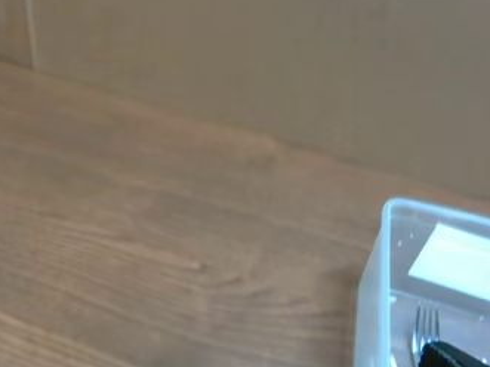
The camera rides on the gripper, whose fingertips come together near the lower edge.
The gap between the jaw tips and the metal fork is about 42.1 cm.
